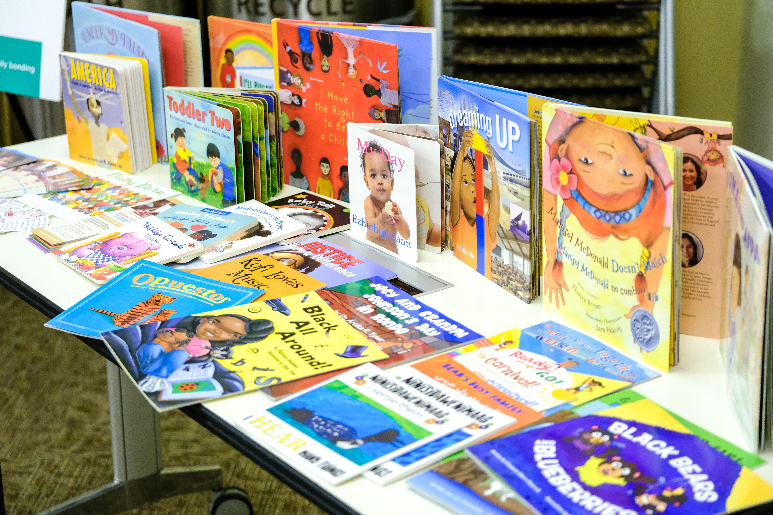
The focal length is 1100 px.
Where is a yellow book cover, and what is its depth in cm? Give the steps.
Location: (238, 350)
Endpoints: (120, 364), (375, 345)
Size in the image = √((375 − 120)² + (364 − 345)²) = 256 px
Real size ≈ 27.0 cm
Distance from the camera = focal length × real size ÷ size in the image = 1100 × 27.0 ÷ 256 = 116.0 cm
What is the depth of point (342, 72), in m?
1.506
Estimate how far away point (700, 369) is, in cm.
112.2
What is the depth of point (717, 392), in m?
1.084
